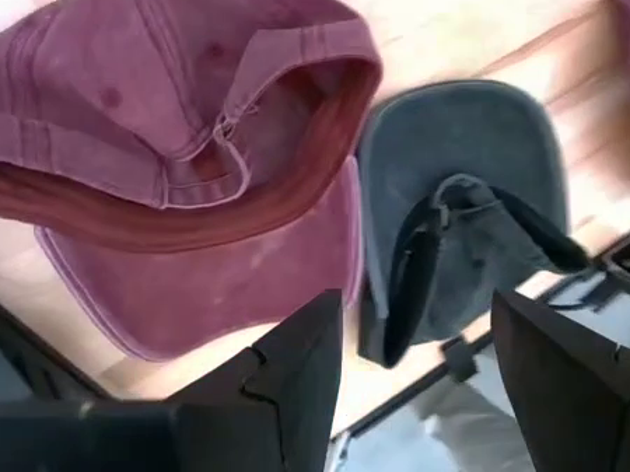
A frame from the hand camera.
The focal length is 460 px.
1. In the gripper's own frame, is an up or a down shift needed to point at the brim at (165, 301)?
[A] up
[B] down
[B]
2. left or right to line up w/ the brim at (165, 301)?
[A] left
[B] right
[A]
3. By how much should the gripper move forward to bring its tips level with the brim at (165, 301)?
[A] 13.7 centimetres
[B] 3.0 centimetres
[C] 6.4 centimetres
[A]
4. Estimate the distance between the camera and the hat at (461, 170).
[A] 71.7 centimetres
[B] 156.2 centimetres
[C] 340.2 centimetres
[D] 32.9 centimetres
[D]
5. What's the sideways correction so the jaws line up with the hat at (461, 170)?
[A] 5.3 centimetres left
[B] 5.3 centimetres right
[B]
